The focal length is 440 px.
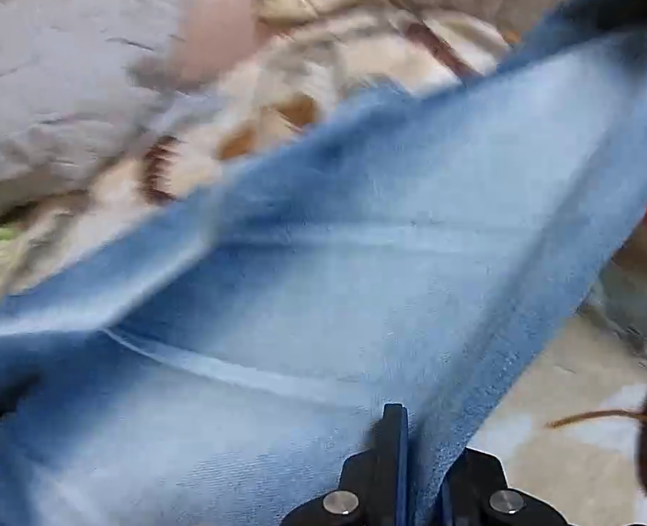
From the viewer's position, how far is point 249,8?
582 millimetres

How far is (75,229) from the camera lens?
37.4 cm

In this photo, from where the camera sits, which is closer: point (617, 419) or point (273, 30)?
point (617, 419)

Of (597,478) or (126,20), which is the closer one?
(597,478)

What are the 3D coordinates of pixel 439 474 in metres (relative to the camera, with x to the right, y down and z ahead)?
(0.024, 0.046, 0.086)

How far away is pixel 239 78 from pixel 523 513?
22.33 inches

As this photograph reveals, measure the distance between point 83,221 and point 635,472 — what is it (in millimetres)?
457

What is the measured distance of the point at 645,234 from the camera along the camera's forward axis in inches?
8.35

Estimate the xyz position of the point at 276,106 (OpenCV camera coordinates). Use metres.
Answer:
(-0.052, -0.158, 0.427)

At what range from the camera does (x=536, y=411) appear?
162 millimetres

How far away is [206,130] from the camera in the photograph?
43.2 cm

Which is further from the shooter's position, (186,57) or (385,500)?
(186,57)

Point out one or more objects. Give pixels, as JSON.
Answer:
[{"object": "jeans", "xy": [288, 314]}]

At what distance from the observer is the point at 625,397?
0.498 ft

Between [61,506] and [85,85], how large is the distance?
0.38 metres

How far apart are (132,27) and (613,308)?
0.52 meters

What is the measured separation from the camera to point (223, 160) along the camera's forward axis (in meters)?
0.38

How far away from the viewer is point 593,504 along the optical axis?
0.418 feet
